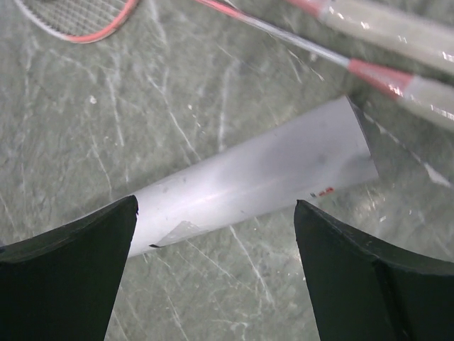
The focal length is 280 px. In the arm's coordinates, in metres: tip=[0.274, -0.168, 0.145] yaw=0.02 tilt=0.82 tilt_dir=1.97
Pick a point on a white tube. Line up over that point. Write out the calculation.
White tube: pixel (255, 178)
Where the gripper would land: (251, 184)
Offset right in the picture ~ 0.003 m
Offset up in the picture ~ 0.005 m
Picture right, in the arm's axes = (cos(yaw), sin(yaw)) = (cos(0.02), sin(0.02)) = (1.000, 0.020)
Picture up, in the arm's axes = (-sin(yaw), cos(yaw)) = (-0.020, 1.000)
Move = offset right * picture right + offset up * picture up = 0.003 * (1.000, 0.020) + 0.005 * (-0.020, 1.000) = (0.003, 0.005) m
New position = tip + move = (0.274, -0.168) + (0.003, 0.005) = (0.277, -0.163) m
Distance to move = sqrt(0.003**2 + 0.005**2) = 0.006 m
Lined up before moving (within 0.02 m)? 0.006 < 0.02, so yes
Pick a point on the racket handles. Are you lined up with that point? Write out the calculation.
Racket handles: pixel (397, 29)
Where the gripper would land: (251, 184)
Offset right in the picture ~ 0.094 m
Offset up in the picture ~ 0.112 m
Picture right, in the arm's axes = (cos(yaw), sin(yaw)) = (cos(0.02), sin(0.02)) = (1.000, 0.020)
Picture up, in the arm's axes = (-sin(yaw), cos(yaw)) = (-0.020, 1.000)
Move = offset right * picture right + offset up * picture up = 0.094 * (1.000, 0.020) + 0.112 * (-0.020, 1.000) = (0.092, 0.114) m
New position = tip + move = (0.274, -0.168) + (0.092, 0.114) = (0.366, -0.054) m
Distance to move = sqrt(0.092**2 + 0.114**2) = 0.146 m
Lined up (within 0.02 m)? 0.146 >= 0.02, so no
